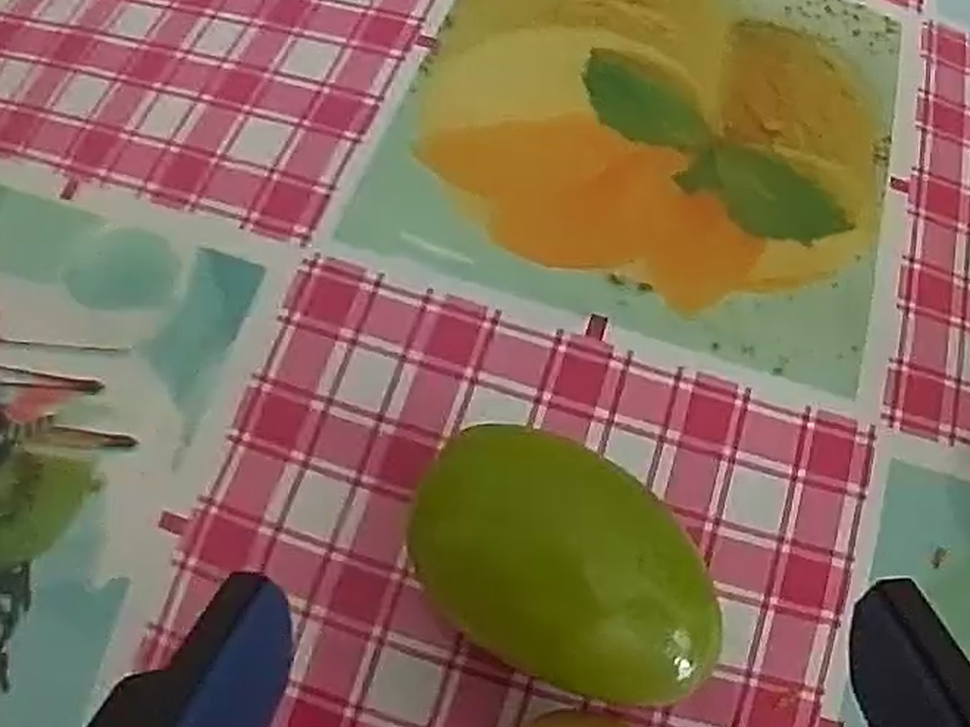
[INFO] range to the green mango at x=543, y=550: 5 inches.
